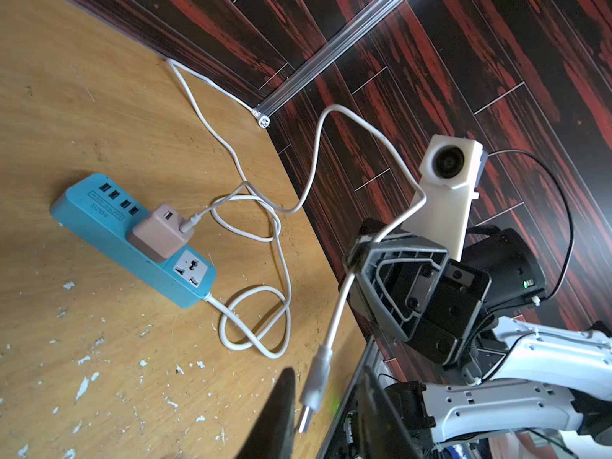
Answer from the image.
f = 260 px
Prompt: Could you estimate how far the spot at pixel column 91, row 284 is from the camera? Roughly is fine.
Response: I'd estimate 25 centimetres.

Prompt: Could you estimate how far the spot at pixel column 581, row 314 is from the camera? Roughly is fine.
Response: I'd estimate 55 centimetres.

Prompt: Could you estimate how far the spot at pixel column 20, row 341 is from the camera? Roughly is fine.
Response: I'd estimate 20 centimetres.

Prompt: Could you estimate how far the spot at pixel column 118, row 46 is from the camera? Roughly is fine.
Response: I'd estimate 43 centimetres.

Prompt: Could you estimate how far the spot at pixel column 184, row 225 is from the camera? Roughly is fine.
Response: I'd estimate 26 centimetres.

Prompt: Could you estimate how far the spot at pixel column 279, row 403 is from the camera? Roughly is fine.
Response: I'd estimate 8 centimetres.

